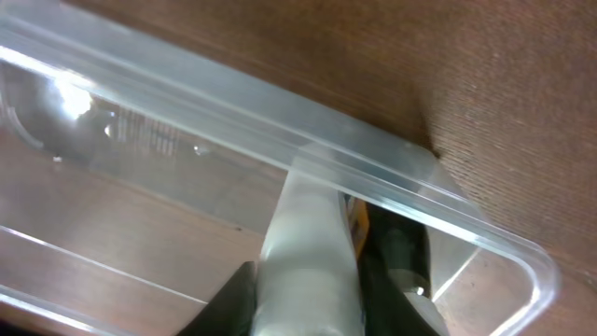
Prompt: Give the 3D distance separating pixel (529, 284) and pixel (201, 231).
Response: 25.5 cm

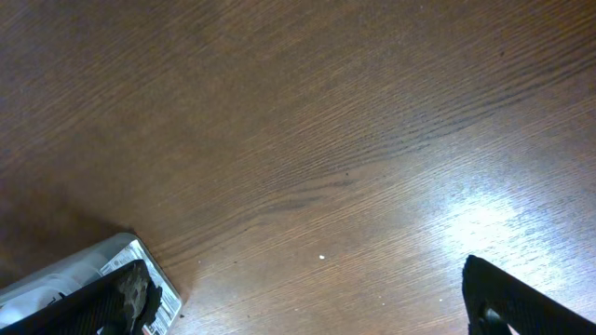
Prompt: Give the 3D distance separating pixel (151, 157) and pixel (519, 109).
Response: 33.7 cm

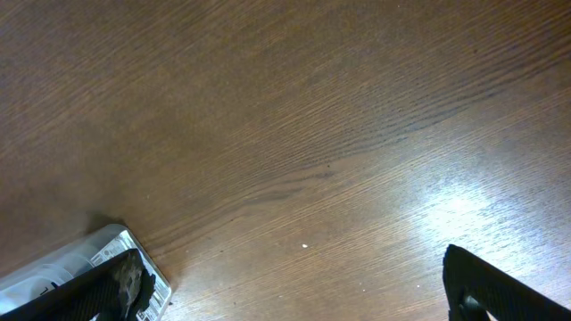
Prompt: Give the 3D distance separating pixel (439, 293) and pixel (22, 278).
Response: 39.8 cm

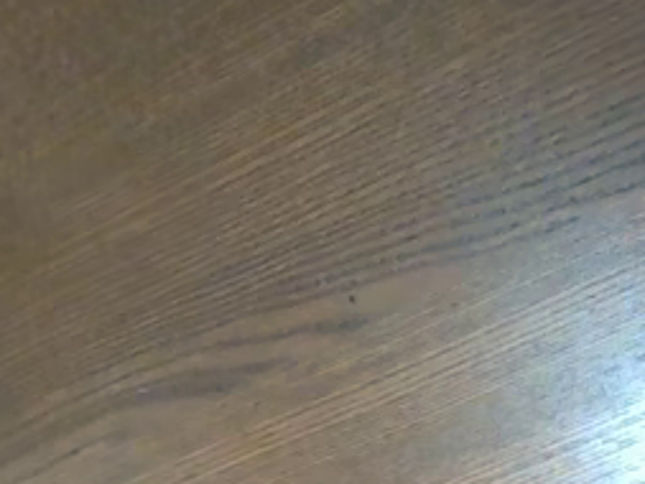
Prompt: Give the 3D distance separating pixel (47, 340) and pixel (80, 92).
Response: 8.8 cm

